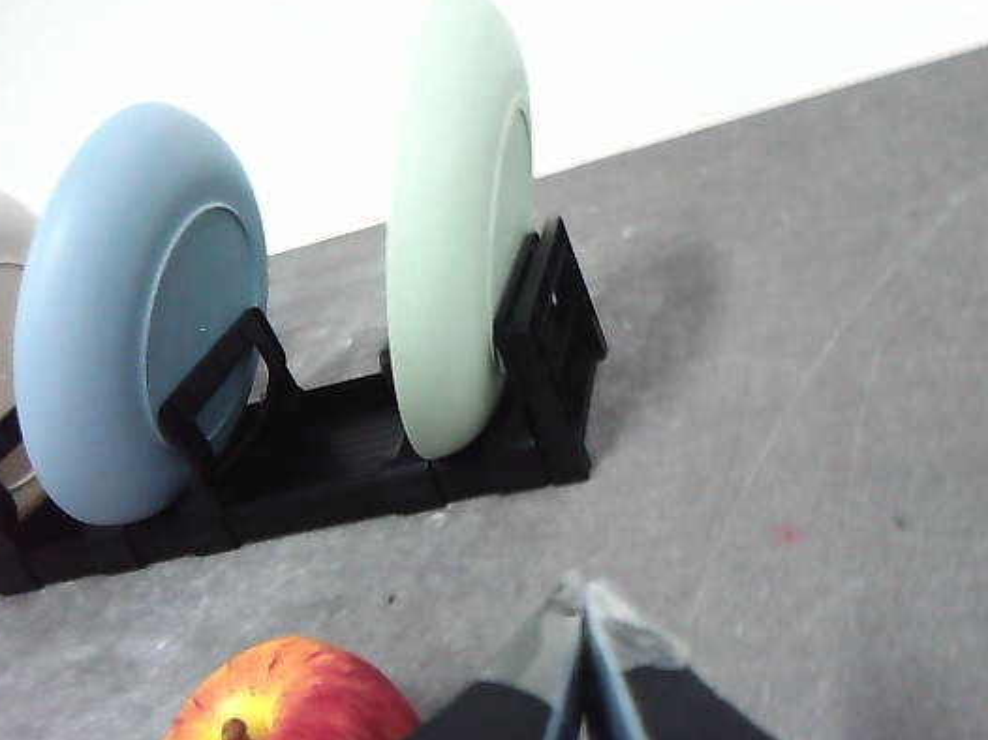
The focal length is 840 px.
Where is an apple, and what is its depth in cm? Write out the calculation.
Pixel: (297, 699)
Endpoints: (180, 710), (401, 694)
Span in pixels = sqrt((401 - 180)^2 + (710 - 694)^2) = 222 px
Actual span ≈ 6.2 cm
Depth = focal length * actual span / span in pixels = 840 * 6.2 / 222 = 23.5 cm
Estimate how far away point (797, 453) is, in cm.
33.7
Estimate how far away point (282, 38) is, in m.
0.695
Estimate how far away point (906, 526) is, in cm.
28.7
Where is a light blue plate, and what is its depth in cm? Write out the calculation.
Pixel: (147, 254)
Endpoints: (49, 494), (211, 130)
Span in pixels = sqrt((211 - 49)^2 + (494 - 130)^2) = 398 px
Actual span ≈ 17.8 cm
Depth = focal length * actual span / span in pixels = 840 * 17.8 / 398 = 37.6 cm
